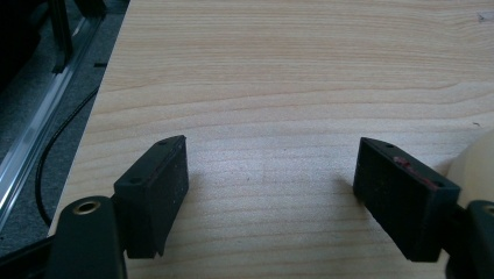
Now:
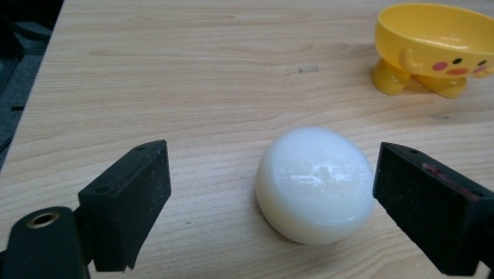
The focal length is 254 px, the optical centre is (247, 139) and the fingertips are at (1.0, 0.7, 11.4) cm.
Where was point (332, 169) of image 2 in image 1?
out of view
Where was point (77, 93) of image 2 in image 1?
[173, 33]
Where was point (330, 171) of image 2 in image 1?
out of view
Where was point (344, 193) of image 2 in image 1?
out of view
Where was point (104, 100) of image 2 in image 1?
[205, 44]
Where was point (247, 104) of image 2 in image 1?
[403, 63]
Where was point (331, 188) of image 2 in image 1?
out of view
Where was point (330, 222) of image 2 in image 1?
out of view
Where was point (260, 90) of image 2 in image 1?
[420, 44]
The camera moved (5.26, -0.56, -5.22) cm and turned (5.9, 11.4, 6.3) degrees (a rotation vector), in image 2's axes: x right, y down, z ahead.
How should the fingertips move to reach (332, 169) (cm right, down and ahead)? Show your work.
Same point in image 1: out of view, so can't triangulate
Depth by eye ≈ 13.7 cm
Right of the camera = (x − centre x) × depth / focal length = (332 − 247) × 13.7 / 254 = 4.6 cm
Down from the camera = (y − centre y) × depth / focal length = (169 − 139) × 13.7 / 254 = 1.6 cm
From the fingertips = (right, down, depth) − fingertips = (4.6, 1.6, 13.7) − (1.0, 0.7, 11.4) = (3.6, 0.9, 2.3) cm
Between the fingers? no
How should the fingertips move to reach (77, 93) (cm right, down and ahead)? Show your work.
Same point in image 1: (173, 33)
Lens distortion: small
Corrected for the turn = (173, 33) rotated by (-5.9, -11.4, -6.3) degrees = (107, 67)
Shift in x = 107 − 77 = 30 px
Pixels from centre = 107 − 247 = -140 px
Depth = (focal length × move right − pixels from centre × move ahead) / shift = (254 × 5.26 − (-140) × (-5.22)) / 30 = (1336.04 − 730.8) / 30 = 605.24 / 30 = 20.2 cm
Right of the camera = (x − centre x) × depth / focal length = (77 − 247) × 20.2 / 254 = -13.5 cm
Down from the camera = (y − centre y) × depth / focal length = (93 − 139) × 20.2 / 254 = -3.7 cm
From the fingertips = (right, down, depth) − fingertips = (-13.5, -3.7, 20.2) − (1.0, 0.7, 11.4) = (-14.5, -4.4, 8.8) cm
Between the fingers? no
